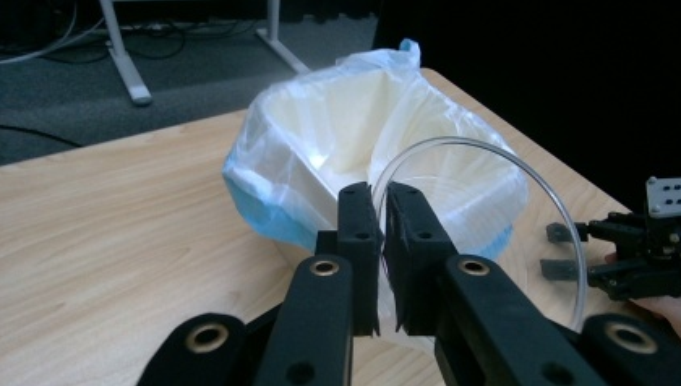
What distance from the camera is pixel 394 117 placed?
0.334 meters

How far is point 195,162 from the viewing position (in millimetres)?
396

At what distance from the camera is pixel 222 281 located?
31.1cm

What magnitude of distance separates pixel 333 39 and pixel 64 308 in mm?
2132

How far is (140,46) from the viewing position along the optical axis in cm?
168.0

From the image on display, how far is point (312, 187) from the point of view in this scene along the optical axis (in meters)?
0.220

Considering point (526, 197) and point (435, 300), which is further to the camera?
point (526, 197)

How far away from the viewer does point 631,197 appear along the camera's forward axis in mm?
761

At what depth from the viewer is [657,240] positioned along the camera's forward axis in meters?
0.312

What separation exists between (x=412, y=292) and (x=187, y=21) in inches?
86.67

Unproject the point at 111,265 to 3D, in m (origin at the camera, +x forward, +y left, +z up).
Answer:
(0.301, 0.197, -0.062)

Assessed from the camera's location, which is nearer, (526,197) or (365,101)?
(526,197)

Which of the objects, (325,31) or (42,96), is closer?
(42,96)

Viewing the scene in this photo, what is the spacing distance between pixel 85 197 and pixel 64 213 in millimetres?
23

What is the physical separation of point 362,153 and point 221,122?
20.0 cm

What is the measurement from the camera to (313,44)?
2042mm

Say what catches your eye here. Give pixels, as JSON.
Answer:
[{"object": "clear round lid", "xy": [558, 234]}]

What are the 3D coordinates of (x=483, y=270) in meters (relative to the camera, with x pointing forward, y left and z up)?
(0.072, -0.029, -0.016)
